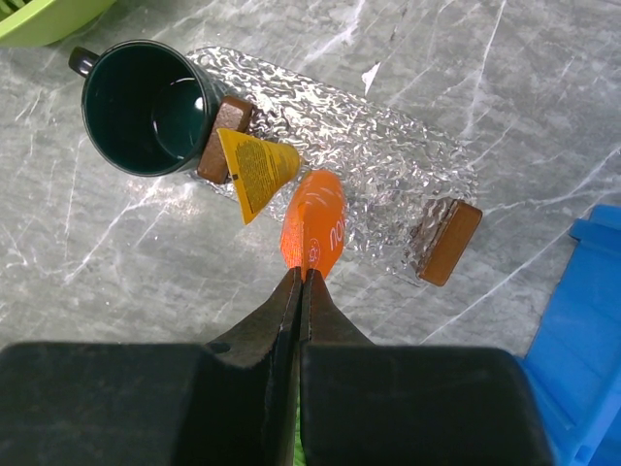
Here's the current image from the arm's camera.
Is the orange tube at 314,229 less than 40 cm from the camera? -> yes
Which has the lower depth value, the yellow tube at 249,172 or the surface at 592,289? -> yellow tube at 249,172
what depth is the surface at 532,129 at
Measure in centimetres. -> 31.4
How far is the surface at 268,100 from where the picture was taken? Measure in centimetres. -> 33.0
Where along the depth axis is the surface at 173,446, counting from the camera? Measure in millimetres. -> 29
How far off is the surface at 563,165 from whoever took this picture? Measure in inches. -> 12.5
